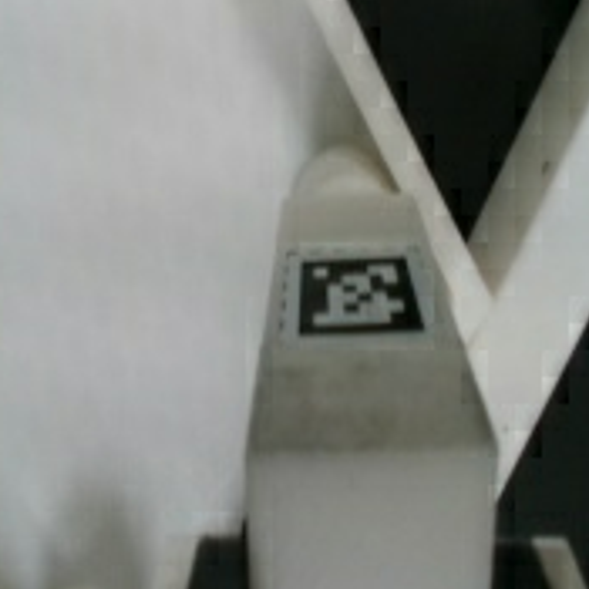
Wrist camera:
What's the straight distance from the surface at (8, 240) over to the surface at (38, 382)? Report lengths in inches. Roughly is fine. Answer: Somewhere around 1 in.
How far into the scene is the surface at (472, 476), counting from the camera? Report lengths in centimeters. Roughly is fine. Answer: 7 cm from the camera.
